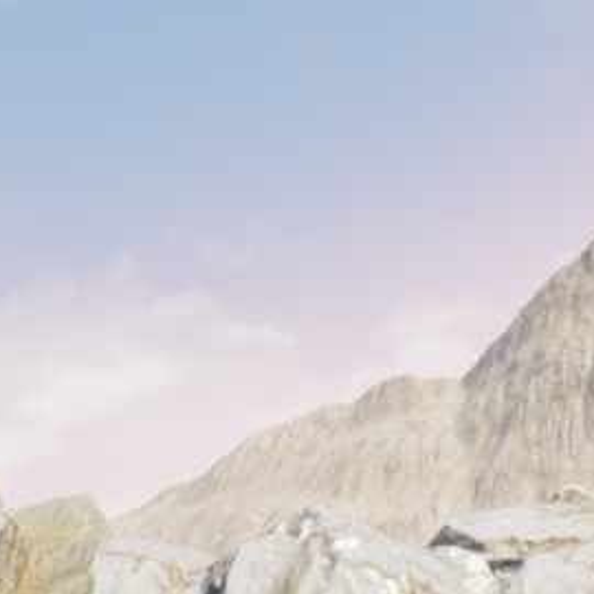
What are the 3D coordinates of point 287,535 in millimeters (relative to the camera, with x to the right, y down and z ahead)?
(-75, 6075, 18273)

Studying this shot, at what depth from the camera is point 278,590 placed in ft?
55.4

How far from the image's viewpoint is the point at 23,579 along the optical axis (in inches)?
725

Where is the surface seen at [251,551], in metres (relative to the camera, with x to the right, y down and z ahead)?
(-0.94, 6.32, 18.02)

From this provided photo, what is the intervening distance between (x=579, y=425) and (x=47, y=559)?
219 ft

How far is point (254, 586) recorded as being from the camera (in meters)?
17.1

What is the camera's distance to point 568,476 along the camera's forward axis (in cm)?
6813

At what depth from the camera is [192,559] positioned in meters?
20.4

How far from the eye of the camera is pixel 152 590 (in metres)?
18.6

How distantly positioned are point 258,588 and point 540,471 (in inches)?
2499

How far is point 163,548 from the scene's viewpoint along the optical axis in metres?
20.1

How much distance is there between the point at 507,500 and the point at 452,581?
6057 cm

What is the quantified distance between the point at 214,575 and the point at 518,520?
14512mm

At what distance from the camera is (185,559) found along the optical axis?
20.2 metres

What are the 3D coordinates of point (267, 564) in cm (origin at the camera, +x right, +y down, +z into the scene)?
(-55, 652, 1762)

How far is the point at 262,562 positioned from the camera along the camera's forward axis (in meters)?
17.7
